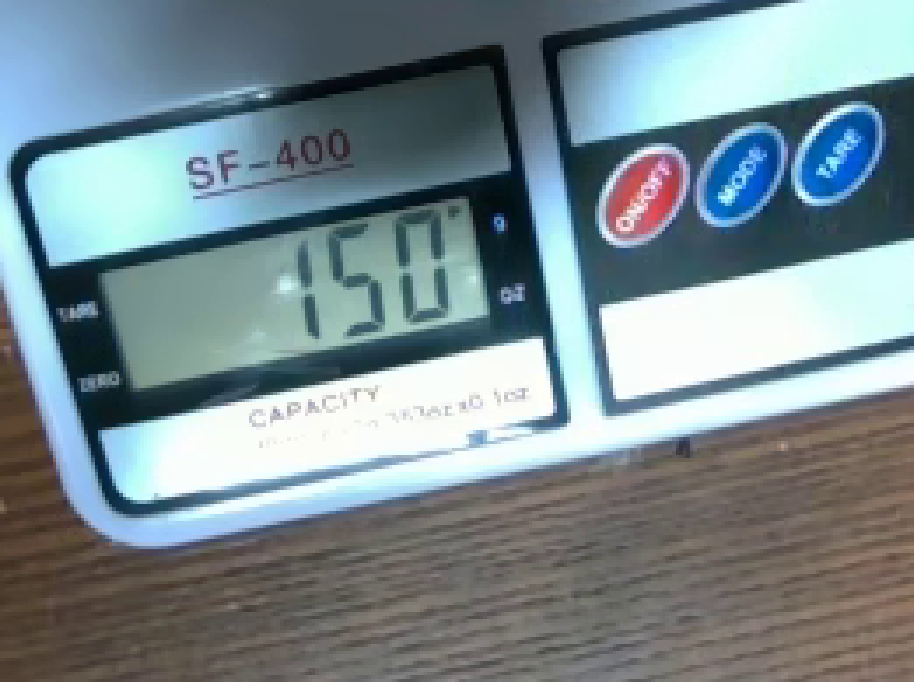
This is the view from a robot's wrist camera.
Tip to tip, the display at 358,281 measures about 5 centimetres.
